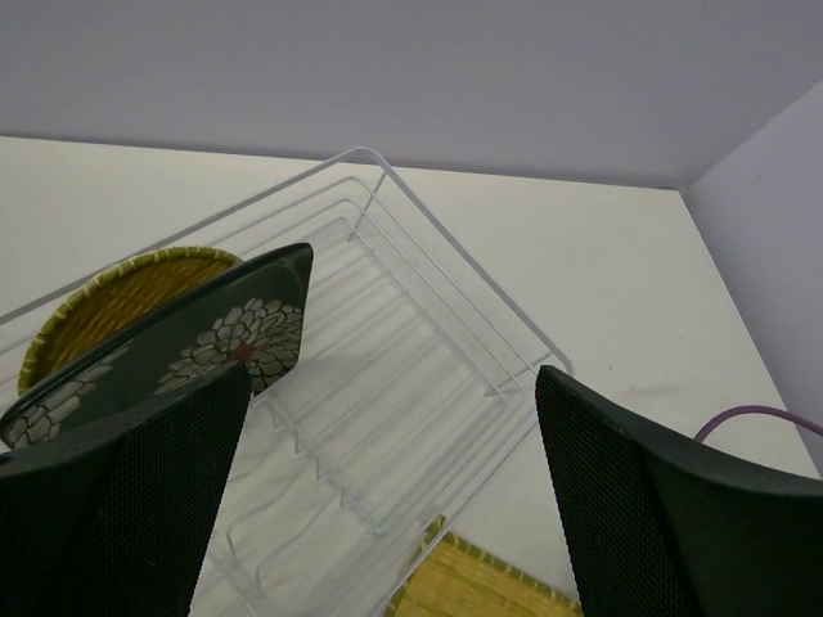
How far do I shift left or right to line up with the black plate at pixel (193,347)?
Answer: left by 140 mm
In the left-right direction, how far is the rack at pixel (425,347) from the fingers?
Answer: right by 20 mm
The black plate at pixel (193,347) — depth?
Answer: 336 mm
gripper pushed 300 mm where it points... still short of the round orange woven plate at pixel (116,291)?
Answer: no
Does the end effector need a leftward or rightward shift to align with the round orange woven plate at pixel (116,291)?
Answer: left
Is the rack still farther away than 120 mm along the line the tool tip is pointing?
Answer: yes
